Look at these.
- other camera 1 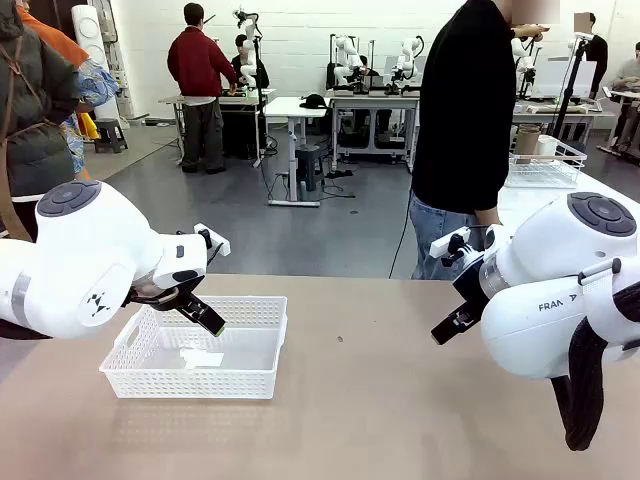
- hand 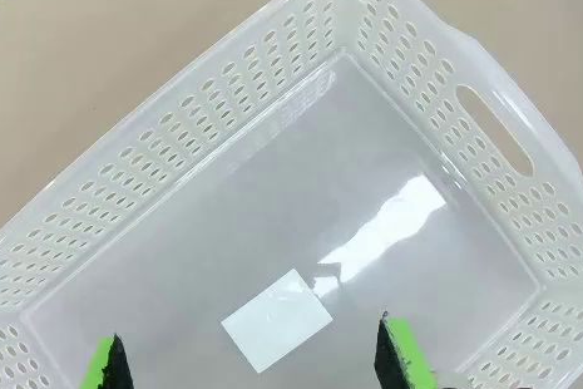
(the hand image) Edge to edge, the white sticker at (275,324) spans 3.6 cm.
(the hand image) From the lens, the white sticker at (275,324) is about 24.1 cm away.
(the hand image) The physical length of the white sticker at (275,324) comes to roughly 5.1 cm.
